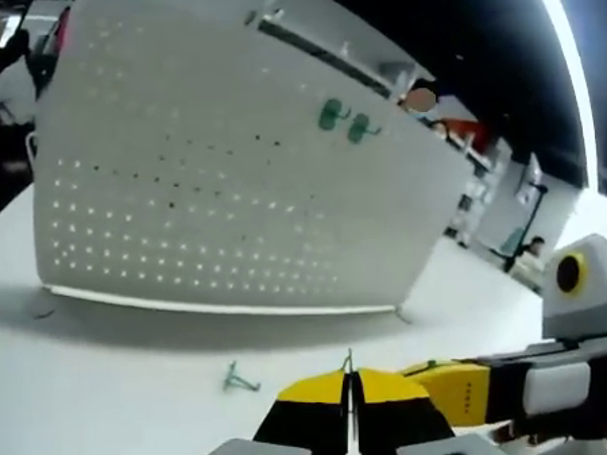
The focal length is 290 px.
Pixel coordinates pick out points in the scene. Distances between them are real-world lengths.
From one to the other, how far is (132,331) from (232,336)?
0.140 m

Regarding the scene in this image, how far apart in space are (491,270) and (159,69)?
1.854m

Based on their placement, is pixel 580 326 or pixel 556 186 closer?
pixel 580 326

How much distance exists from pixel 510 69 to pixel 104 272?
3.840 meters

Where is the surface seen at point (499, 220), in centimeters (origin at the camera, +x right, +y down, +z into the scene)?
(326.4, -13.8, 400.2)

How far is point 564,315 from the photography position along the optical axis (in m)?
0.114

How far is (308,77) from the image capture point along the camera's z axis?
12.31 inches

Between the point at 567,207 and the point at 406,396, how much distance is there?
5620 millimetres

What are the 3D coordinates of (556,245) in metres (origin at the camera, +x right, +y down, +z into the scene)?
(4.299, 0.272, 3.503)

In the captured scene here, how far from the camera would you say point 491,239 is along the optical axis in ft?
13.322

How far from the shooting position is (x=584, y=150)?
8.644ft

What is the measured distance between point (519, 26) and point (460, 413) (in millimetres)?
3225

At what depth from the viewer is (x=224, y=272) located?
0.386 meters

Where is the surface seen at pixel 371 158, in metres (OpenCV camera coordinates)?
(0.098, -0.102, 0.404)

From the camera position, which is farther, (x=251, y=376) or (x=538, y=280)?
(x=538, y=280)

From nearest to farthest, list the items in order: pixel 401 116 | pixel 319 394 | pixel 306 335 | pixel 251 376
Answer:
pixel 319 394 < pixel 251 376 < pixel 401 116 < pixel 306 335

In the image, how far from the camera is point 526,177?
5.170 feet

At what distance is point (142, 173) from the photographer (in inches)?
11.18

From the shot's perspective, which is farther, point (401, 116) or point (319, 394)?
point (401, 116)

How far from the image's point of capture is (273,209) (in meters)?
0.377

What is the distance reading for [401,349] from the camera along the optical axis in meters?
0.471

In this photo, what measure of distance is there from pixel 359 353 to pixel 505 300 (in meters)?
0.972

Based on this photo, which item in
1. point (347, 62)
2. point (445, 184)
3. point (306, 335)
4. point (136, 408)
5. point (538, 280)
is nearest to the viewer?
point (136, 408)
